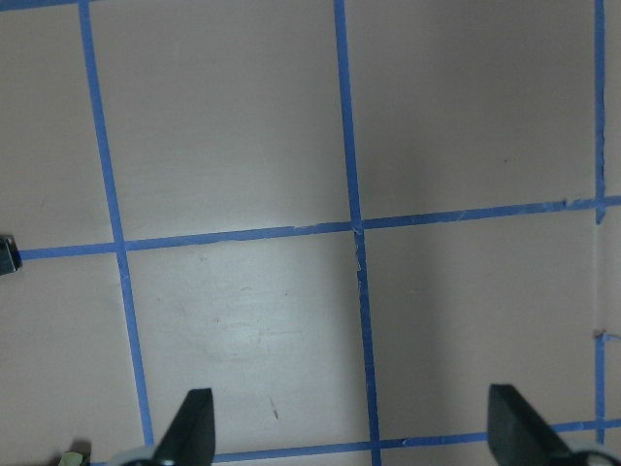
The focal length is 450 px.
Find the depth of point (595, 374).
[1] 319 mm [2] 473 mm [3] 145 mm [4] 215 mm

2

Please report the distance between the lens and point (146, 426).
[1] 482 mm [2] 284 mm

1

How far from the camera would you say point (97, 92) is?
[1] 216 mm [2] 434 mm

2

